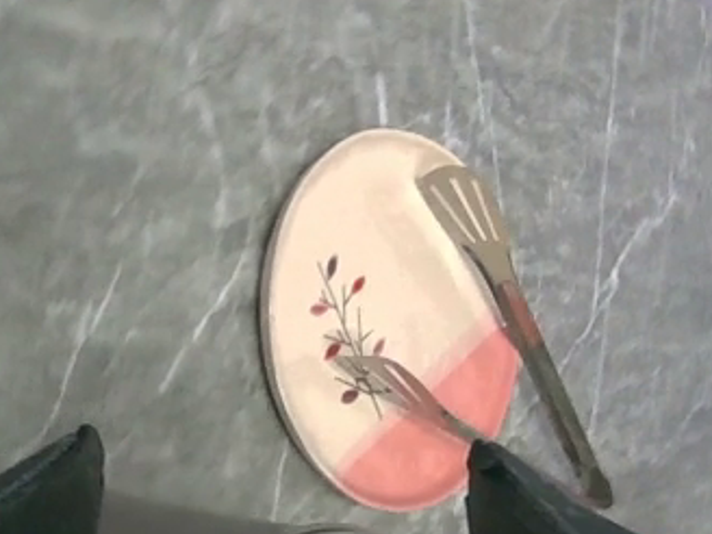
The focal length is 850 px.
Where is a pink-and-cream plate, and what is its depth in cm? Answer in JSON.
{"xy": [365, 274], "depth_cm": 45.4}
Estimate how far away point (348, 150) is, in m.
0.444
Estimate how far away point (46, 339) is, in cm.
33.6
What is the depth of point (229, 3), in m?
0.404
